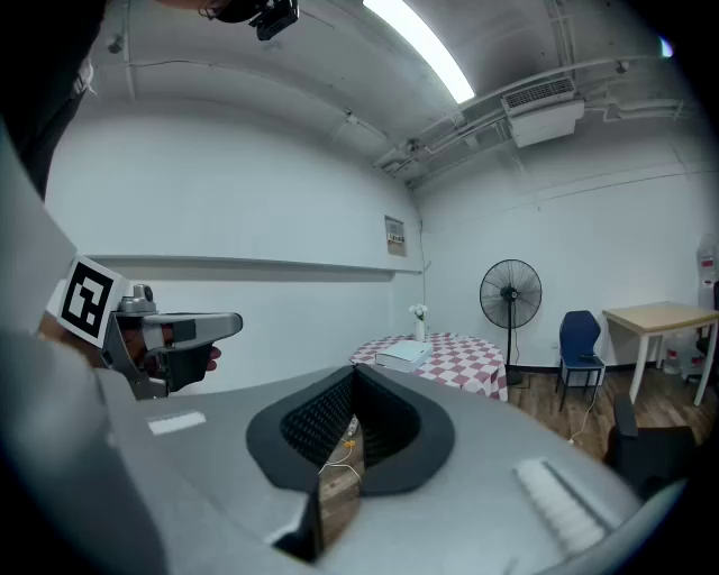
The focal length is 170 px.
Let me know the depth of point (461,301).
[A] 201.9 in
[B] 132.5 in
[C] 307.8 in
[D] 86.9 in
D
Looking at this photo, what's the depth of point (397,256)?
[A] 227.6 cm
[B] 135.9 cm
A
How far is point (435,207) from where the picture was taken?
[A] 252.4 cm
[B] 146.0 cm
A
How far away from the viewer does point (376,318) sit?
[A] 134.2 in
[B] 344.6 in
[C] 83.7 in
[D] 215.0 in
C
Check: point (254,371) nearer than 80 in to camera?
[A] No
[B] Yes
B
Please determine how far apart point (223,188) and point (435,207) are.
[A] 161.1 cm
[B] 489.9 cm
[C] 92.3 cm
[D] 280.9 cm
D
